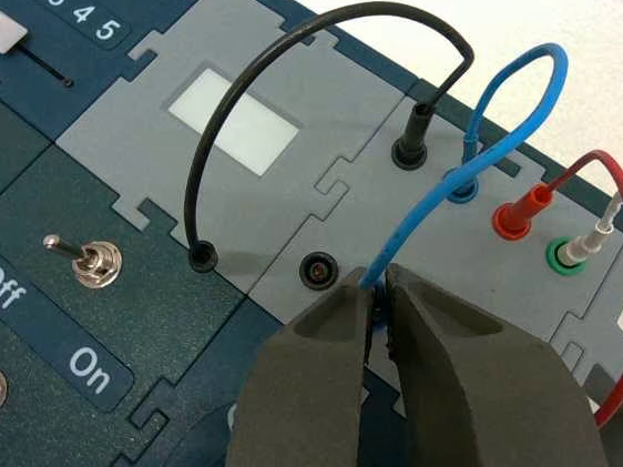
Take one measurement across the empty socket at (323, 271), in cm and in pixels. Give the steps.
Real size ~ 1.4 cm
Endpoints: (299, 271), (338, 271)
Apparent size = 338 - 299 = 39 px
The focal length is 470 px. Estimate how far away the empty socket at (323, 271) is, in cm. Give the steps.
Distance from the camera = focal length * real size / apparent size = 470 * 1.4 / 39 = 16.9 cm
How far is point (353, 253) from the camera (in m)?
0.170
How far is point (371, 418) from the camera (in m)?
0.153
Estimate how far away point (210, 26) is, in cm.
20.0
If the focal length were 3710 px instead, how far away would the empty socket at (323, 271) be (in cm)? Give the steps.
Distance from the camera = focal length * real size / apparent size = 3710 * 1.4 / 39 = 133.2 cm
